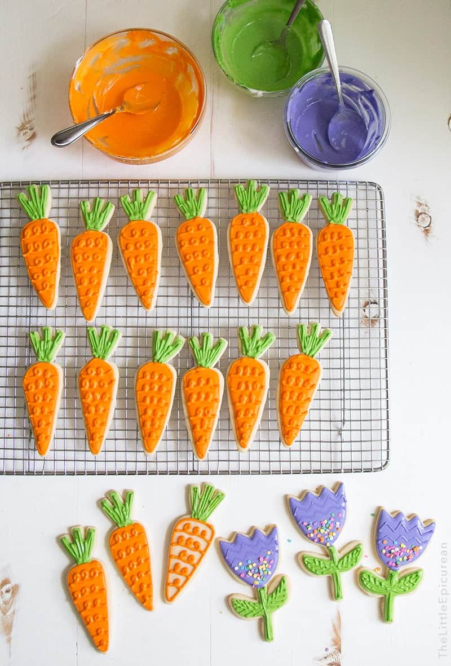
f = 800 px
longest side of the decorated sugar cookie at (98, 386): 4 inches
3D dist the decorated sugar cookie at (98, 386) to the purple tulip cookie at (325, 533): 9 inches
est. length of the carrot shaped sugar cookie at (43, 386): 4 inches
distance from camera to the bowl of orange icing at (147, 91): 28 inches
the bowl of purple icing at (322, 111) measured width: 4 inches
